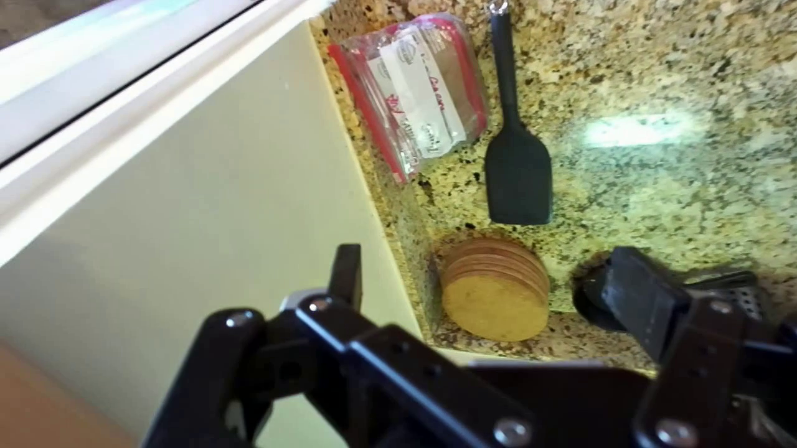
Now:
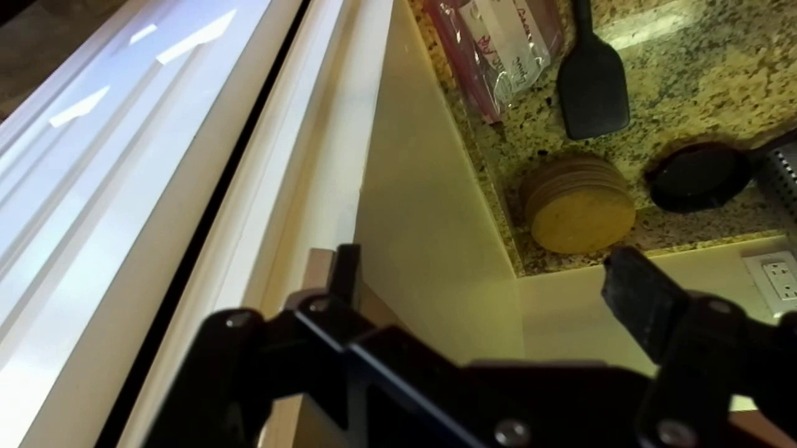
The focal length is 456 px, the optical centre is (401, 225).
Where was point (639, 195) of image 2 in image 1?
[566, 297]
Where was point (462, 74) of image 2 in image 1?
[371, 125]
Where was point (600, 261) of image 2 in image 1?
[509, 354]
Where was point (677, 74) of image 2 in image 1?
[606, 185]
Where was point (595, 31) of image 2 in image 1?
[523, 119]
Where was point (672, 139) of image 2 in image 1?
[602, 249]
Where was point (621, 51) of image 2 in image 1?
[550, 146]
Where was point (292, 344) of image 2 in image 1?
on the gripper
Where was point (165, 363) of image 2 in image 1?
out of view
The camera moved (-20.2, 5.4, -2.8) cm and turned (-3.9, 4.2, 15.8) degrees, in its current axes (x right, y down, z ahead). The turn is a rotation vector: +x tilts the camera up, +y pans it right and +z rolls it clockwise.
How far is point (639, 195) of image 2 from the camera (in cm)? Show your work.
Match in image 1: (566, 297)
Lens distortion: small
Without the rotation = (566, 297) rotated by (3.9, -4.2, -15.8) degrees = (537, 223)
Parallax in x = 537 - 639 = -102 px
Pixels from centre = 537 - 401 = 136 px
Depth = (focal length * move right - pixels from centre * move ahead) / parallax = (456 * (-20.2) - 136 * (-2.8)) / (-102) = (-9211.2 - (-380.8)) / (-102) = -8830.4 / (-102) = 86.6 cm
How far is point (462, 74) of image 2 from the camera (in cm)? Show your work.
Match in image 1: (371, 125)
Lens distortion: small
Without the rotation = (371, 125) rotated by (3.9, -4.2, -15.8) degrees = (306, 108)
Parallax in x = 306 - 462 = -156 px
Pixels from centre = 306 - 401 = -95 px
Depth = (focal length * move right - pixels from centre * move ahead) / parallax = (456 * (-20.2) - (-95) * (-2.8)) / (-156) = (-9211.2 - 266) / (-156) = -9477.2 / (-156) = 60.8 cm
